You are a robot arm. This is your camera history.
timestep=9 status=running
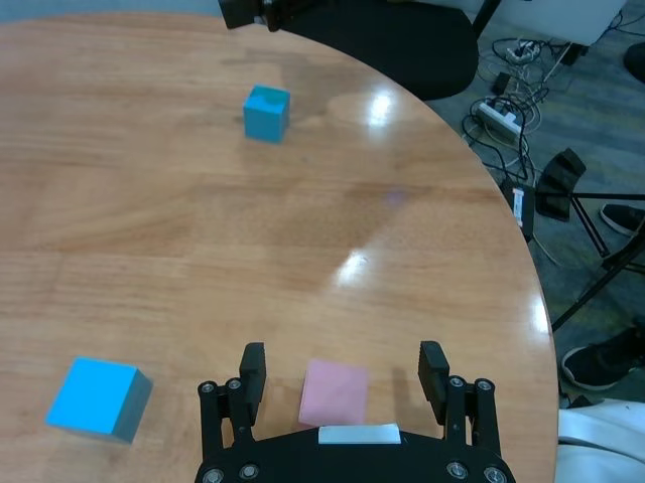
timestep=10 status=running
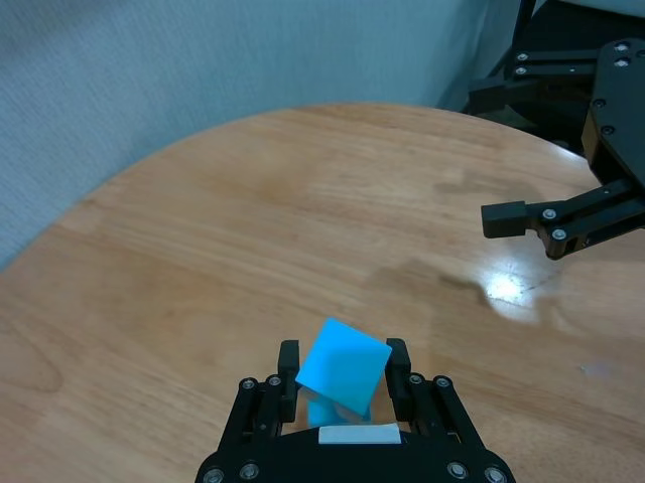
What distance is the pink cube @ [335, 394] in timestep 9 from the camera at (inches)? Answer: 7.3 inches
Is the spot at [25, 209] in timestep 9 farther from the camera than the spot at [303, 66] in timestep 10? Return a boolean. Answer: false
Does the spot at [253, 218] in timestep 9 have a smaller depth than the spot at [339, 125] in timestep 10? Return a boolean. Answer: true
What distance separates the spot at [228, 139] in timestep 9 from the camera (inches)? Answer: 12.6 inches
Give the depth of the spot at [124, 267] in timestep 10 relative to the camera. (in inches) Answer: 12.3 inches
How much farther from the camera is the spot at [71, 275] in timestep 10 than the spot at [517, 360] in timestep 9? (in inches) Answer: 3.1 inches
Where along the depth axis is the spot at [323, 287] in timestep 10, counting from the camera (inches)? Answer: 11.4 inches
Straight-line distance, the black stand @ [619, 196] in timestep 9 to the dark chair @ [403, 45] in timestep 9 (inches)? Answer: 28.5 inches
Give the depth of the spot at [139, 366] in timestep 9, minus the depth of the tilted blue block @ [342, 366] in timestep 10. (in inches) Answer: 2.7 inches
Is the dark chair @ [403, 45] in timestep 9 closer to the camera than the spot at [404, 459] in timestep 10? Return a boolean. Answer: false
